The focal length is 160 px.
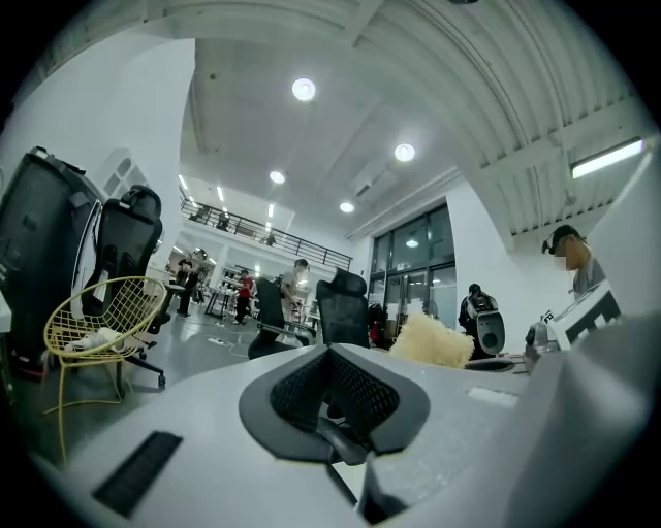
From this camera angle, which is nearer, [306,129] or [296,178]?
[306,129]

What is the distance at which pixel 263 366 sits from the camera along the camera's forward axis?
69 millimetres

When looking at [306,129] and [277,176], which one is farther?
[277,176]

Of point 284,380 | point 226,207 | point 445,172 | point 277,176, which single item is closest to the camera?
point 284,380

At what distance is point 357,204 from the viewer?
19.432 ft

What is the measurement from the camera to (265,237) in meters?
5.663

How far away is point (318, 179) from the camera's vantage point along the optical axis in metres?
5.332

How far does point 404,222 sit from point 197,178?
829.0 cm

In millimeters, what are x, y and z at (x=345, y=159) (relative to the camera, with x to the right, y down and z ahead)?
(566, -3457, 4447)

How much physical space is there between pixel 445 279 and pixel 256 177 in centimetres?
720.3

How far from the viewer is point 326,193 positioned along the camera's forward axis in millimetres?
5792

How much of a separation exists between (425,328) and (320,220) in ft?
23.030

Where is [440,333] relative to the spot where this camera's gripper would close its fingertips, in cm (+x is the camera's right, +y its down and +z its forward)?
(10.8, 1.6, 2.3)

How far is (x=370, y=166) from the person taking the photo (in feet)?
13.694

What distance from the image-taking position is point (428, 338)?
137mm

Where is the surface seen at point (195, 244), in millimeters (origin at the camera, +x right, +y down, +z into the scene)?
(-4703, -758, 4567)

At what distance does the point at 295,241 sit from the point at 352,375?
6288 millimetres

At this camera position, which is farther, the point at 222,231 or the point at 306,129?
the point at 222,231

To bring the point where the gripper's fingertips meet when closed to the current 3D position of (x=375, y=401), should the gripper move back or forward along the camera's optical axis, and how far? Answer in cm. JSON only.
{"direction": "back", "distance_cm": 4.6}

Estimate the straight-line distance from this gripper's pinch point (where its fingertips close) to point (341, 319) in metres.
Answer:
0.858

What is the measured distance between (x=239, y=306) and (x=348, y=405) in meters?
4.300

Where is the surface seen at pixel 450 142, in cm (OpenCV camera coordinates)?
(330.6, -333.2, 288.3)

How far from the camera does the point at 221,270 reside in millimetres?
4527

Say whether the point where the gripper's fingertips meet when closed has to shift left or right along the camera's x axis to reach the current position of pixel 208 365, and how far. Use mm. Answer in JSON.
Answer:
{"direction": "left", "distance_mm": 1169}

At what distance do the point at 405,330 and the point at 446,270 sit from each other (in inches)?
178.21

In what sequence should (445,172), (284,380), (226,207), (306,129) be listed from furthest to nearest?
(226,207), (306,129), (445,172), (284,380)

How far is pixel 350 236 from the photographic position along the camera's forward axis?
6.786 metres
